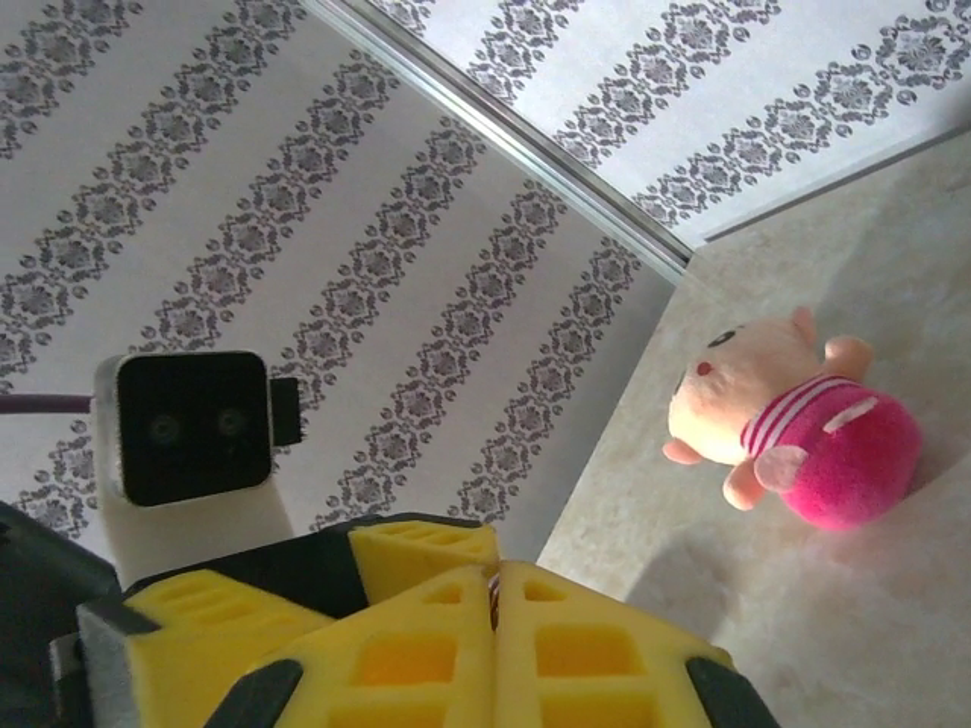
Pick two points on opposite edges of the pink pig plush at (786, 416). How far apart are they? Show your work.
Real span ≈ 15.5 cm
Endpoints: (693, 362), (909, 488)
Span in the image = sqrt((909 - 693)^2 + (488 - 362)^2) = 250 px
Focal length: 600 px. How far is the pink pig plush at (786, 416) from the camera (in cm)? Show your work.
Depth = focal length * real span / span in the image = 600 * 15.5 / 250 = 37.2 cm
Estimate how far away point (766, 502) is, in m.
0.435
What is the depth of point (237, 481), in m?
0.178
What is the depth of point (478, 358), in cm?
76.3
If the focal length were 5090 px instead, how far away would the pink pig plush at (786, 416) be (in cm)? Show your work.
Depth = focal length * real span / span in the image = 5090 * 15.5 / 250 = 315.6 cm
